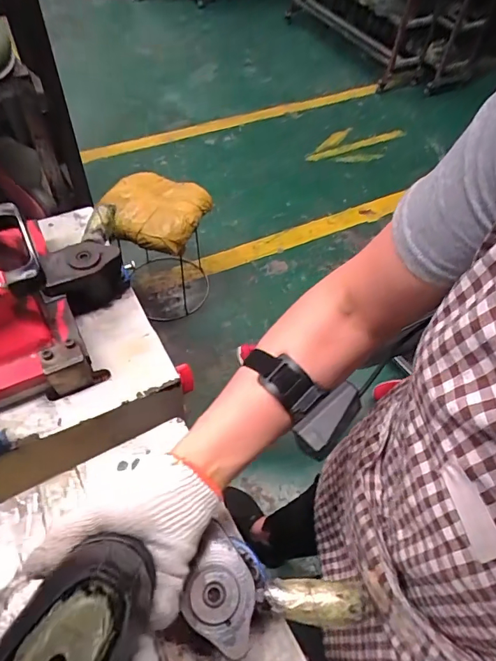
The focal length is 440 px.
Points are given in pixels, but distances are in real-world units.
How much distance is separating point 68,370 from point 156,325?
1172 millimetres

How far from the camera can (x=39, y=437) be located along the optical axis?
534 mm

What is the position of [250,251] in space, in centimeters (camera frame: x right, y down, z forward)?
(1.4, -38.4, 216.6)

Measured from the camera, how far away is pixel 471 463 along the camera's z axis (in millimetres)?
278

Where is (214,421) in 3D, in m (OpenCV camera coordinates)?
(-0.030, 0.081, 0.393)

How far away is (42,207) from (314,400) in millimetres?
632

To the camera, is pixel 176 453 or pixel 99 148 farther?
pixel 99 148

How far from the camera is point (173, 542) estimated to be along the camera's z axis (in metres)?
0.35

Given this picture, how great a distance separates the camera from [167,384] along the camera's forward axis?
58.9 centimetres

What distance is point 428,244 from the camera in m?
0.31

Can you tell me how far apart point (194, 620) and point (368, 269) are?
0.34 m

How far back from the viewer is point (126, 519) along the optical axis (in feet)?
1.11

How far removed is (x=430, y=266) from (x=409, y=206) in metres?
0.05

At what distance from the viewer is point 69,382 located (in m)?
0.56

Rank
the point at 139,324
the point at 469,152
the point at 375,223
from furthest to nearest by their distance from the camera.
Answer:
the point at 375,223
the point at 139,324
the point at 469,152

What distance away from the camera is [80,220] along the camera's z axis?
778 millimetres

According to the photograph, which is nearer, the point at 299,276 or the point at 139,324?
the point at 139,324

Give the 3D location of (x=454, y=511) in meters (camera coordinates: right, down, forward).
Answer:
(0.139, 0.121, 0.298)

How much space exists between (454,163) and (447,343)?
0.12 metres

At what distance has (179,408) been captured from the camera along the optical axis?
2.314 feet

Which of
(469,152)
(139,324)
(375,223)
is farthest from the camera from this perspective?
(375,223)

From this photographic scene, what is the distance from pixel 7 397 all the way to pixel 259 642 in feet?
1.27

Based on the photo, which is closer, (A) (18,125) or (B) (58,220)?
(B) (58,220)
